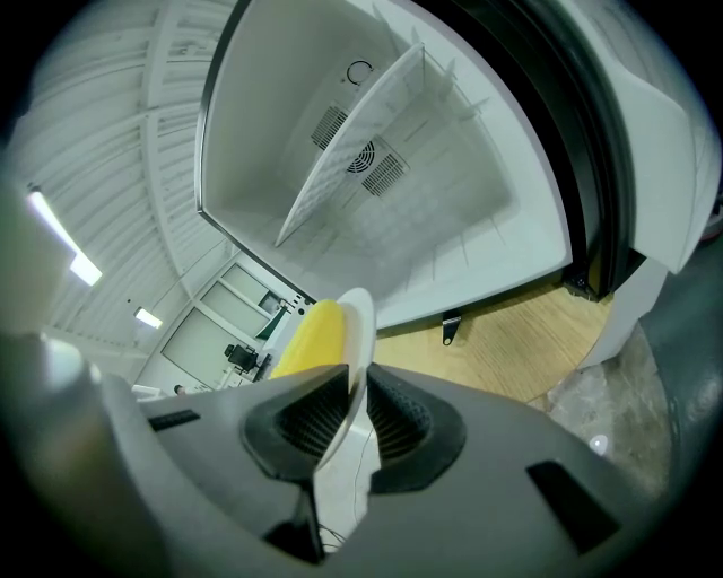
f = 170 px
camera range to pixel (250, 361):
3.80 meters.
d_depth(pixel (220, 381), pixel (455, 251)):
3.06 meters.
nearer of pixel (364, 193) and pixel (455, 299):
Pixel (455, 299).
pixel (481, 231) distance from lens:
0.25 meters.
d(pixel (481, 231), pixel (220, 381)):
5.56 meters.
pixel (320, 198) distance from viewpoint:
0.33 meters.
